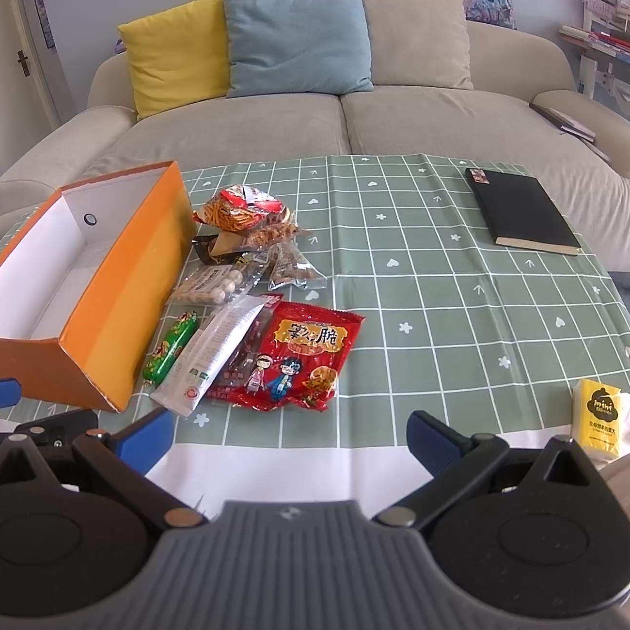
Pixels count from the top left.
The red packet located at <302, 359> measures 76 millimetres across.
The estimated depth of the black notebook from the camera is 437 millimetres.
